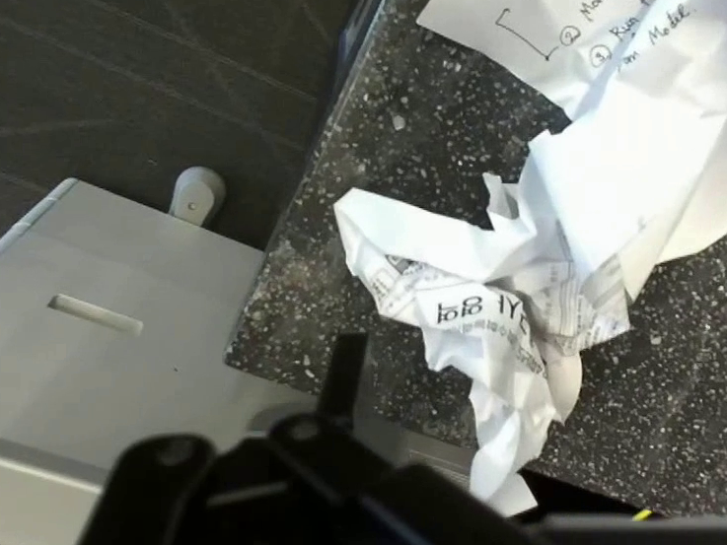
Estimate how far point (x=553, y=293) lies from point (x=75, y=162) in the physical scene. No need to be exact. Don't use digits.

One hundred ten centimetres

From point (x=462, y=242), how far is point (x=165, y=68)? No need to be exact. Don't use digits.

One hundred centimetres

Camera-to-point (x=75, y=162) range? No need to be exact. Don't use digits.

One hundred twenty centimetres

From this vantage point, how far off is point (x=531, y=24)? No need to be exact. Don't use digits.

Twenty-four centimetres

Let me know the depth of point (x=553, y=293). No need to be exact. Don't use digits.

Twenty-four centimetres

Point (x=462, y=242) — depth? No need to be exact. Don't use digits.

Twenty-four centimetres

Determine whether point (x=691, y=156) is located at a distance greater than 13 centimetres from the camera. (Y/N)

Y

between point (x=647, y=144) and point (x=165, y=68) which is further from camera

Point (x=165, y=68)

